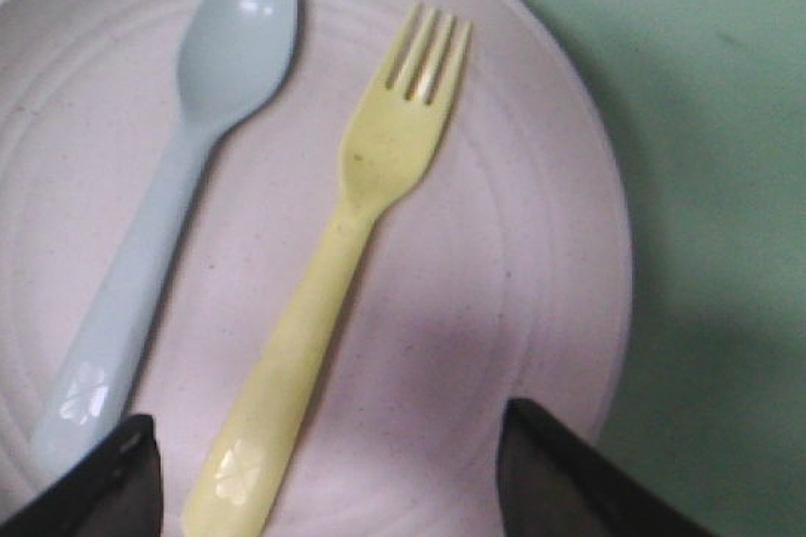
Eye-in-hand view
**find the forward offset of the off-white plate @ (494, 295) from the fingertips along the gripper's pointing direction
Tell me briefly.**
That'd be 8.9 cm.

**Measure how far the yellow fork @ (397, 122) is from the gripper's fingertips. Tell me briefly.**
The fingertips are 11.7 cm from the yellow fork.

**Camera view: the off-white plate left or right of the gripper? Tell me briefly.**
right

